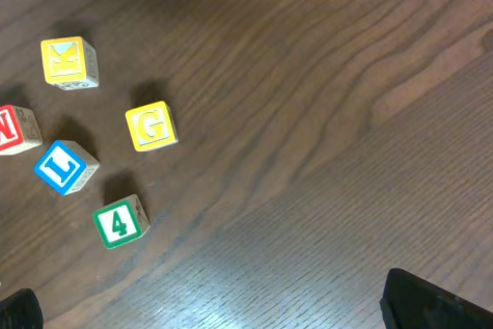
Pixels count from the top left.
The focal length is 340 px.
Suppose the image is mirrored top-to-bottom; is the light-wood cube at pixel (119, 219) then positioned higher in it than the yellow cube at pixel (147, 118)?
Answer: yes
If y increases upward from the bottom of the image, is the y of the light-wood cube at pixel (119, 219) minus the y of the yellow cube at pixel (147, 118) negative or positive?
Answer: negative
